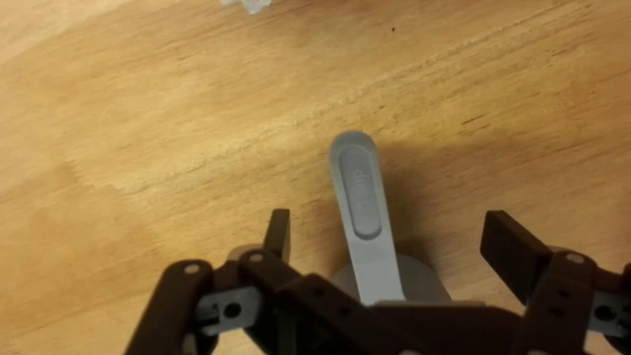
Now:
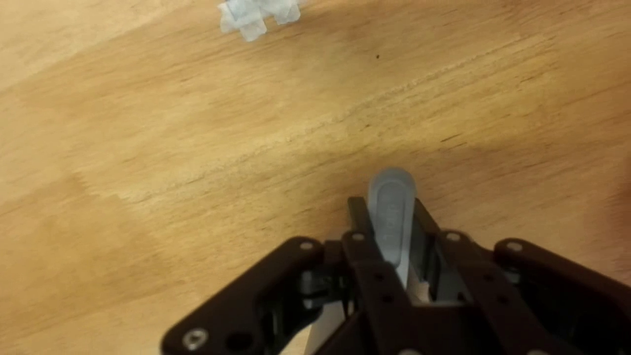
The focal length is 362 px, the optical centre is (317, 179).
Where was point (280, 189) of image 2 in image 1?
[287, 178]
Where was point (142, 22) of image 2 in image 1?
out of view
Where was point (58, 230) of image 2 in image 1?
[51, 224]
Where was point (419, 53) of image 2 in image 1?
[440, 25]
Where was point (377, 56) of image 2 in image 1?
[393, 29]
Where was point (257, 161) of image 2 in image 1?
[262, 147]
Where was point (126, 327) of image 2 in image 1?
[125, 325]
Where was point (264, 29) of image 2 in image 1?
[268, 1]
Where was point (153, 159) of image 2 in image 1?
[150, 146]
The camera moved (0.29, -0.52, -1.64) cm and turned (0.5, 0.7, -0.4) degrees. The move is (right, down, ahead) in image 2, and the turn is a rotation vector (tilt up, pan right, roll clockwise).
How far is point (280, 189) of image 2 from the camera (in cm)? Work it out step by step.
In image 1: (287, 178)
Lens distortion: small
With the camera's turn undone = (287, 178) rotated by (-0.5, -0.7, 0.4) degrees = (283, 181)
Disparity in y = 181 - 189 = -8 px, too small to triangulate
Depth ≈ 22.1 cm
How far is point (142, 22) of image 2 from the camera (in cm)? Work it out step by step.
In image 1: out of view, so can't triangulate
Depth ≈ 18.5 cm
